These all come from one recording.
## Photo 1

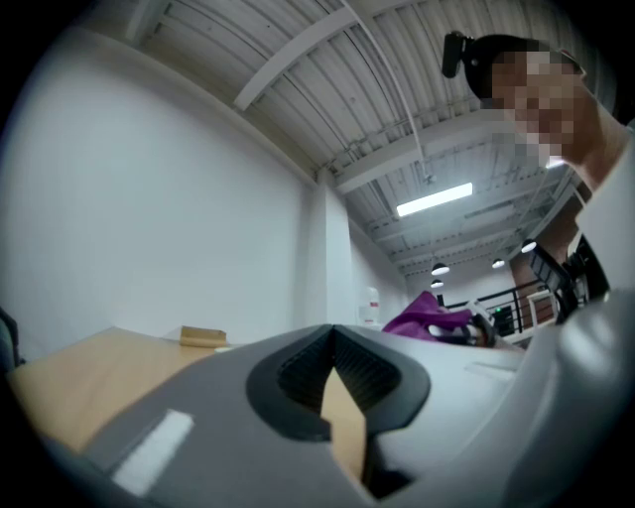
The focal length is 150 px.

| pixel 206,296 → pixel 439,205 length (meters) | 3.2 |
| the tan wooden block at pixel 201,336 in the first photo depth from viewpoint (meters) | 0.5 |
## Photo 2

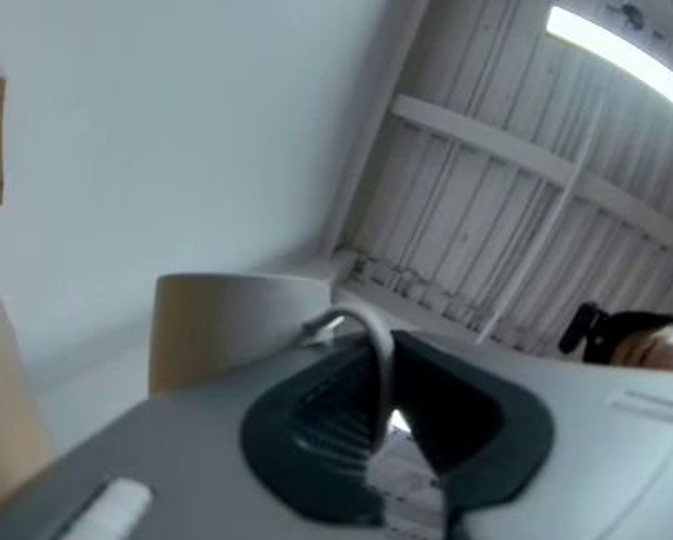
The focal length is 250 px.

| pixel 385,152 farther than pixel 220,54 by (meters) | 1.1 |
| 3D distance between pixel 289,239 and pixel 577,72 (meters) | 2.2 |
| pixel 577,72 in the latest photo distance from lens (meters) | 0.9 |
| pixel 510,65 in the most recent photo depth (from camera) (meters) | 1.1 |
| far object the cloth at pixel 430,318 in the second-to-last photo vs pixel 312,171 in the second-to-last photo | pixel 312,171 in the second-to-last photo |
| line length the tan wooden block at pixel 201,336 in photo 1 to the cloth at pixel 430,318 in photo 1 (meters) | 0.8 |
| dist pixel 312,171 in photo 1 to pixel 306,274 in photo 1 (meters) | 1.3 |
